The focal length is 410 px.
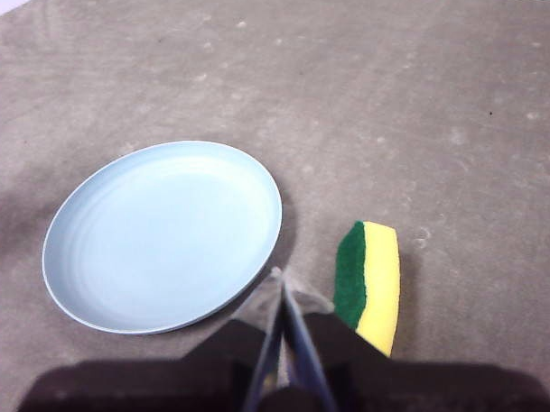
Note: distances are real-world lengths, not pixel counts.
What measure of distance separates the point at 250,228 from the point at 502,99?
12.20 inches

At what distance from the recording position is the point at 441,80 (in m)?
0.468

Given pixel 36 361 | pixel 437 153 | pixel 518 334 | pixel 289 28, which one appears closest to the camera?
pixel 518 334

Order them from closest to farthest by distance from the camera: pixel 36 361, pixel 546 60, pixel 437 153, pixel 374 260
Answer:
pixel 374 260 < pixel 36 361 < pixel 437 153 < pixel 546 60

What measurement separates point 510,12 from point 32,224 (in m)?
0.639

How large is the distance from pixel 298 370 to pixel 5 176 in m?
0.453

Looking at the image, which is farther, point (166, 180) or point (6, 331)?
point (166, 180)

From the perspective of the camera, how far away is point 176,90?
1.678 ft

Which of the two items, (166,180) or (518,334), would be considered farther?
(166,180)

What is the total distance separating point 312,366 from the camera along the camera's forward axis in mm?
83

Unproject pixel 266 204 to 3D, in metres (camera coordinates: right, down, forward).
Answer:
(-0.007, -0.002, 0.355)

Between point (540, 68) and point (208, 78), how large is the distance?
15.55 inches

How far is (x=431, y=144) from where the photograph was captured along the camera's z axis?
15.87 inches

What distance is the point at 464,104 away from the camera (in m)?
0.437

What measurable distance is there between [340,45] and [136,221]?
35.3 cm

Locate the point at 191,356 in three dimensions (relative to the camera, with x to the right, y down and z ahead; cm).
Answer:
(-1.6, 3.0, 8.1)

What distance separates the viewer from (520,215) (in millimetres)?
340

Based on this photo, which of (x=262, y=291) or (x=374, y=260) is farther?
(x=374, y=260)

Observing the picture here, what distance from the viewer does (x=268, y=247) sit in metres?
0.325

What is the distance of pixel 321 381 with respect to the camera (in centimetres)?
7.6

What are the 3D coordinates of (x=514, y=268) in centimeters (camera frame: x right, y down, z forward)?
(18.3, 4.8, 31.0)

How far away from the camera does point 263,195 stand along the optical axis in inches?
14.24

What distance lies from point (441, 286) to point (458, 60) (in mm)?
314
